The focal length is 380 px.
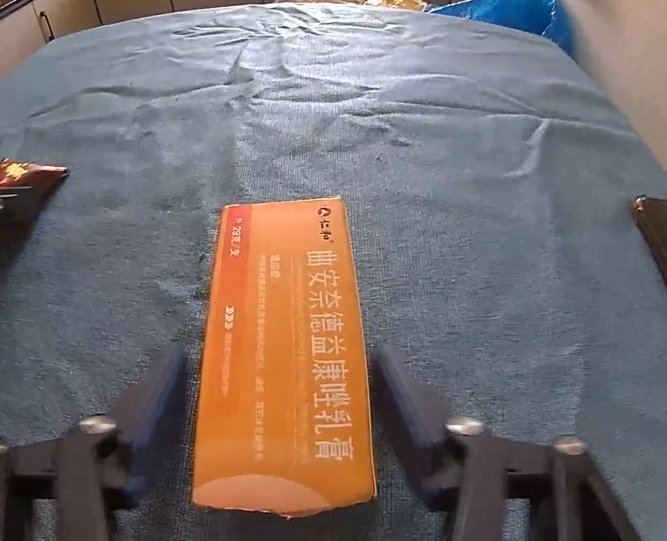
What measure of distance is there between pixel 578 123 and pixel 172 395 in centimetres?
31.4

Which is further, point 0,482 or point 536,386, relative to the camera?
point 536,386

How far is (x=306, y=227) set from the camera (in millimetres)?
130

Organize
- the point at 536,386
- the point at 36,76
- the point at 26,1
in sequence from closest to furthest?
the point at 536,386
the point at 36,76
the point at 26,1

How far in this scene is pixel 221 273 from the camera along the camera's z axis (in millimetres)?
117

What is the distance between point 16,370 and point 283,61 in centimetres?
27.4

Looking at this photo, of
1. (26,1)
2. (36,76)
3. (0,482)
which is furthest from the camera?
(26,1)

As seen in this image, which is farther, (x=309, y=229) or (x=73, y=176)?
(x=73, y=176)

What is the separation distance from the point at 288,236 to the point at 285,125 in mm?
110

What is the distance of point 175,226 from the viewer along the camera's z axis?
0.160 metres

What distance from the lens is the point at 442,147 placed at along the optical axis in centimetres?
20.2

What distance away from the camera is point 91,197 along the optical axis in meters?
0.170

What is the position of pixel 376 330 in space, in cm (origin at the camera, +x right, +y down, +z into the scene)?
(1.6, 2.2, 13.6)

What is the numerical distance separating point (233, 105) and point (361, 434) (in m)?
0.211

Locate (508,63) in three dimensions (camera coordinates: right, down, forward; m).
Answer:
(0.172, -0.188, 0.291)

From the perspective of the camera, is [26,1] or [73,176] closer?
[73,176]

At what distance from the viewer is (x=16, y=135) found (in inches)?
8.34

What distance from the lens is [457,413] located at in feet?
0.388

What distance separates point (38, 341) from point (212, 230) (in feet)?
0.305

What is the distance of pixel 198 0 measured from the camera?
3.629ft

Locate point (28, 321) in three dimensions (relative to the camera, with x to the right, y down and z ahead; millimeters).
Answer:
(-132, 25, 125)

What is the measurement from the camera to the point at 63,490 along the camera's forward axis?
47 millimetres

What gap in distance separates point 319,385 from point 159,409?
0.041 m
